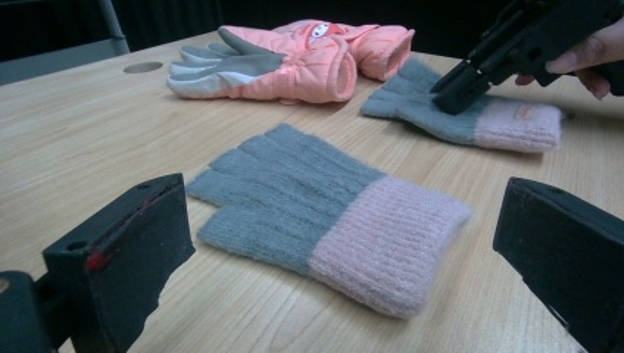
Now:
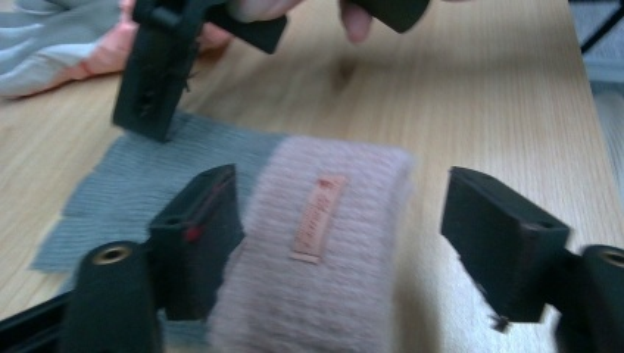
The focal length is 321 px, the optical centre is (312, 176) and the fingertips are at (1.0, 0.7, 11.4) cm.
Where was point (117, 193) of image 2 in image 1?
[250, 166]
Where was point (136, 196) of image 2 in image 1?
[264, 173]
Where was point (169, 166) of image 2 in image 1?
[291, 162]
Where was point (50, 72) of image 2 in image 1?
[217, 87]
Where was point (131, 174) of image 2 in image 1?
[263, 159]
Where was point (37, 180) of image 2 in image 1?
[187, 146]
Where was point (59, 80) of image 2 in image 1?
[219, 94]
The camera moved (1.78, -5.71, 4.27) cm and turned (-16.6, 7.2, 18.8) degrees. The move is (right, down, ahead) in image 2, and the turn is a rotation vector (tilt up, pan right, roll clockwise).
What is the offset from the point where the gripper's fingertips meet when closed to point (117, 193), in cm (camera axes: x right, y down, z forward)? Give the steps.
Match in image 1: (250, 166)
Lens distortion: small
Without the rotation = (250, 166) rotated by (16.6, -7.2, -18.8) degrees = (188, 99)
Disparity in y = 99 - 193 = -94 px
Pixels from centre = 99 - 176 = -77 px
Depth = (focal length · move down - pixels from centre · move ahead) / disparity = (321 · (-5.71) - (-77) · 4.27) / (-94) = (-1832.91 - (-328.79)) / (-94) = -1504.12 / (-94) = 16.0 cm
Right of the camera = (x - centre x) · depth / focal length = (117 - 312) · 16.0 / 321 = -9.7 cm
Down from the camera = (y - centre y) · depth / focal length = (193 - 176) · 16.0 / 321 = 0.8 cm
Offset = (right, down, depth) - fingertips = (-9.7, 0.8, 16.0) - (1.0, 0.7, 11.4) = (-10.7, 0.1, 4.6) cm
If I closed now, would that point be between the fingertips? no
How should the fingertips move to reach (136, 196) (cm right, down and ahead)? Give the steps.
Match in image 1: (264, 173)
Lens distortion: small
Without the rotation = (264, 173) rotated by (16.6, -7.2, -18.8) degrees = (205, 101)
Disparity in y = 101 - 196 = -95 px
Pixels from centre = 101 - 176 = -75 px
Depth = (focal length · move down - pixels from centre · move ahead) / disparity = (321 · (-5.71) - (-75) · 4.27) / (-95) = (-1832.91 - (-320.25)) / (-95) = -1512.66 / (-95) = 15.9 cm
Right of the camera = (x - centre x) · depth / focal length = (136 - 312) · 15.9 / 321 = -8.7 cm
Down from the camera = (y - centre y) · depth / focal length = (196 - 176) · 15.9 / 321 = 1.0 cm
Offset = (right, down, depth) - fingertips = (-8.7, 1.0, 15.9) - (1.0, 0.7, 11.4) = (-9.7, 0.3, 4.5) cm
If I closed now, would that point be between the fingertips? no
